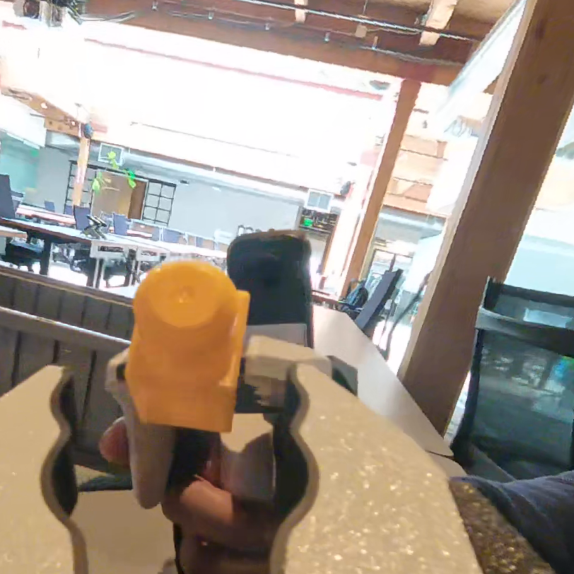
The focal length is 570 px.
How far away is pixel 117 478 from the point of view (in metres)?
0.402

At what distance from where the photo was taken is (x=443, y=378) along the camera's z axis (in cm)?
184.5

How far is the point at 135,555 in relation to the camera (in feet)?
1.002

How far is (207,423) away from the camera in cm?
15.4

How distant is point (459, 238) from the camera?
1840 millimetres

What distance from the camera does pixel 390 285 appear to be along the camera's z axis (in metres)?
2.492

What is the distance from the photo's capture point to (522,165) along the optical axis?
5.995 feet

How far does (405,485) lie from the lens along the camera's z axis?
0.096 metres
